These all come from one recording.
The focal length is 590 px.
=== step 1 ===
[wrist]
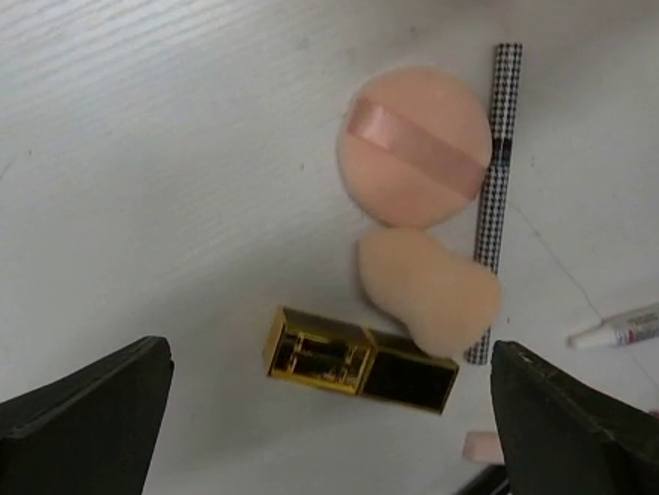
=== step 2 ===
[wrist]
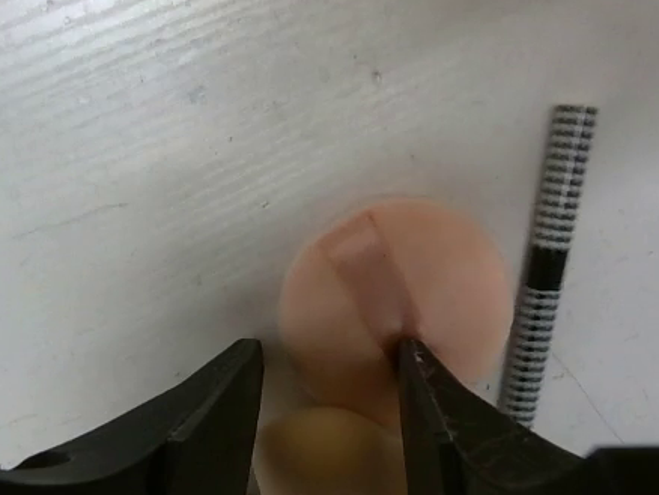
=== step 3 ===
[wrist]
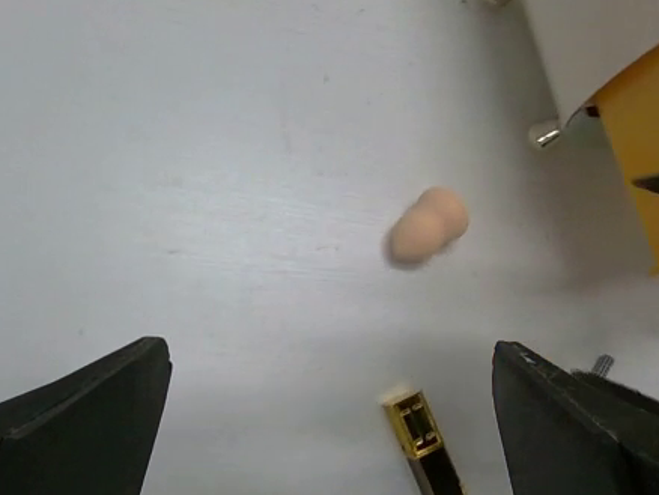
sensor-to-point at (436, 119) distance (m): 0.456
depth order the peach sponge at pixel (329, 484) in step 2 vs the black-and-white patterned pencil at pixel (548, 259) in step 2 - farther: black-and-white patterned pencil
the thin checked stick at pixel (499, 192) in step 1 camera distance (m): 0.234
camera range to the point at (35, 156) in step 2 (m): 0.135
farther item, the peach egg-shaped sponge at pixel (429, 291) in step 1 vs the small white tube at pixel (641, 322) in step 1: small white tube
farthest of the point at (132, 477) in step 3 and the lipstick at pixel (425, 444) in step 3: lipstick at pixel (425, 444) in step 3
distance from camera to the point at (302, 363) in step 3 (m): 0.389
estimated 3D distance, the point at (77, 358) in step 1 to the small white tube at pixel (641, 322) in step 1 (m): 0.239
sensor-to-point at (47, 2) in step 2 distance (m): 0.129
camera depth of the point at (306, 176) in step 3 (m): 0.422
